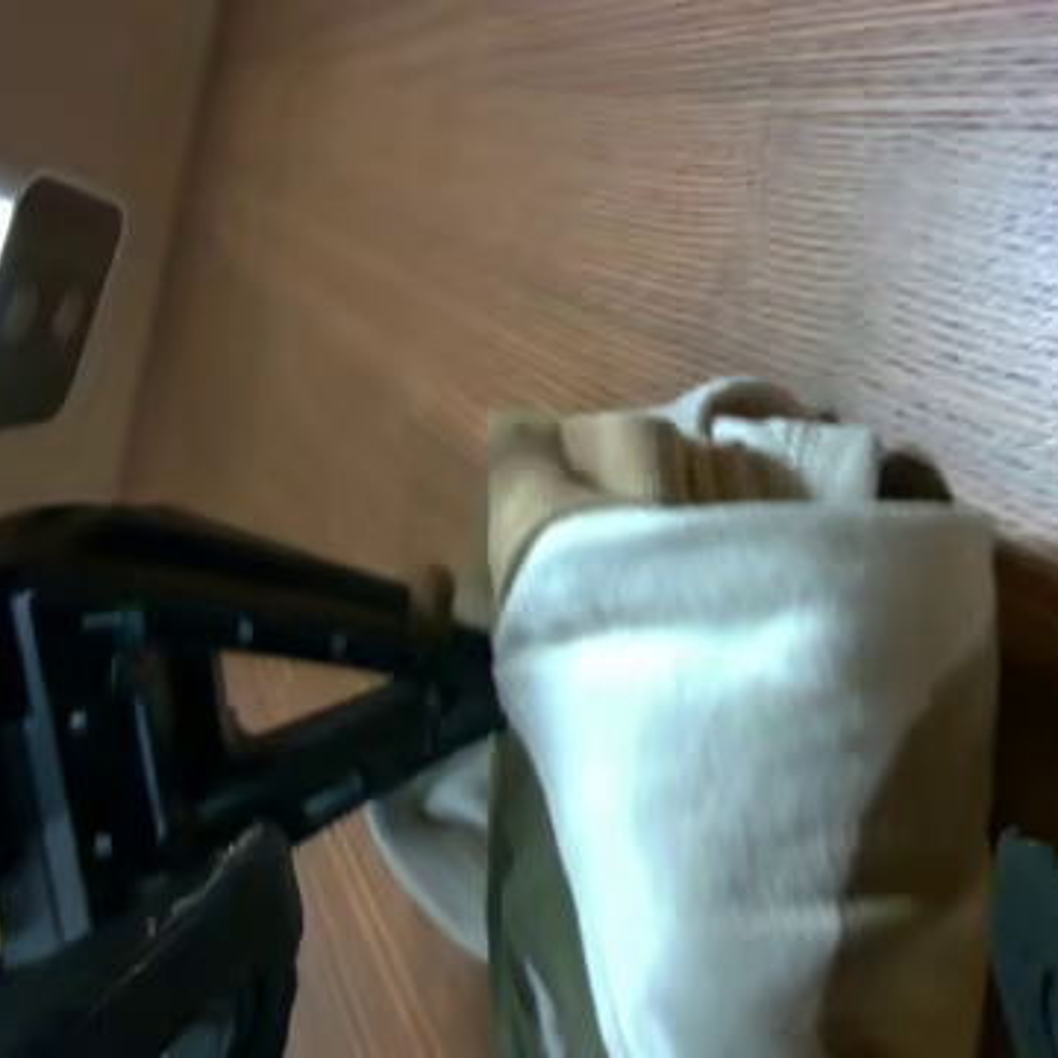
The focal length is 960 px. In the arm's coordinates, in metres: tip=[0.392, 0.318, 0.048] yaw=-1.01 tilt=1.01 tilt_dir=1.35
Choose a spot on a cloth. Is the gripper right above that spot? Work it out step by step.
Cloth: at (745, 665)
Going straight down, the gripper lands at: (867, 851)
Error right in the image ≈ -0.009 m
Error up in the image ≈ 0.022 m
Image right, in the arm's axes = (cos(yaw), sin(yaw)) = (cos(-1.01), sin(-1.01)) = (0.532, -0.847)
Image up, in the arm's axes = (-sin(yaw), cos(yaw)) = (0.847, 0.532)
Move = error right × image right + error up × image up = -0.009 × (0.532, -0.847) + 0.022 × (0.847, 0.532) = (0.014, 0.019) m
Goal = tip + move = (0.392, 0.318) + (0.014, 0.019) = (0.406, 0.337) m
Length of the move = √(0.014² + 0.019²) = 0.024 m
Lined up (within 0.02 m)? 0.024 ≥ 0.02, so no
